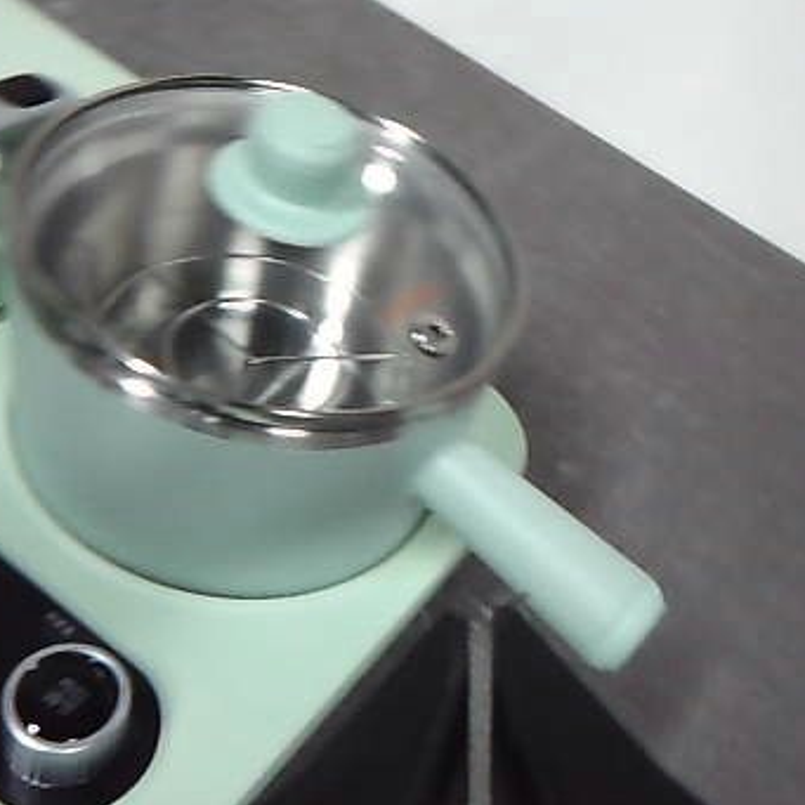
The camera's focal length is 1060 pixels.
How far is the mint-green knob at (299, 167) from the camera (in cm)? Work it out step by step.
Actual size ~ 4.4 cm
Endpoints: (266, 235), (333, 102)
Size in the image = sqrt((333 - 266)**2 + (235 - 102)**2) = 149 px
Distance = focal length * actual size / size in the image = 1060 * 4.4 / 149 = 31.3 cm
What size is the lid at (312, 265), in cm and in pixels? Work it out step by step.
Actual size ~ 15.2 cm
Endpoints: (12, 225), (518, 294)
Size in the image = sqrt((518 - 12)**2 + (294 - 225)**2) = 511 px
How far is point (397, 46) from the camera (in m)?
0.737
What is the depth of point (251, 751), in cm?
31.4
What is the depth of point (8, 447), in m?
0.357
